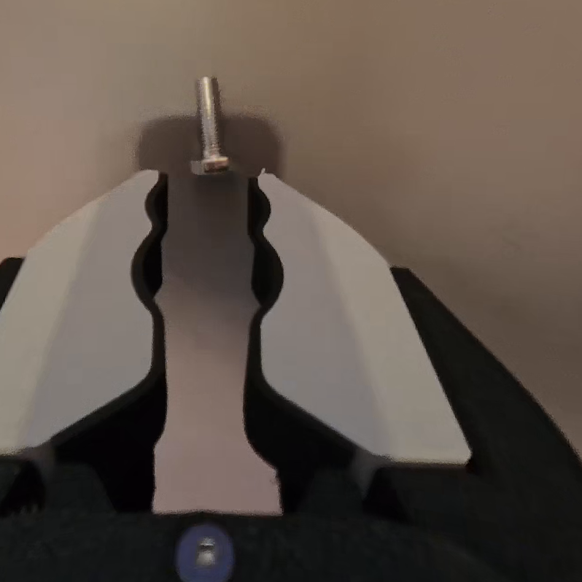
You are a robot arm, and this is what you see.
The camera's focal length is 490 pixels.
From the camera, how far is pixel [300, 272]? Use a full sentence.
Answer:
The distance between the lens and pixel [300, 272] is 9.4 centimeters.
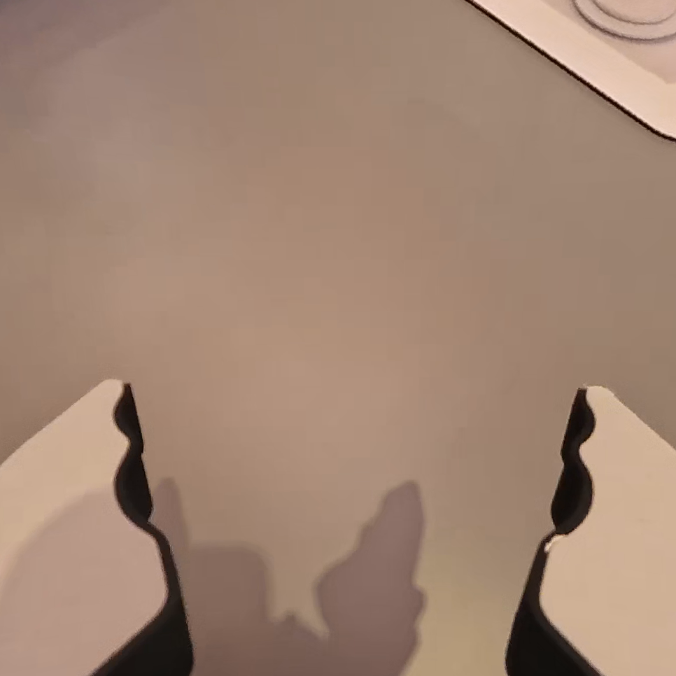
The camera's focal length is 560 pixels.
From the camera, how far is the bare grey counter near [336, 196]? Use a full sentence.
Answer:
The distance between the lens and the bare grey counter near [336, 196] is 35.7 centimeters.
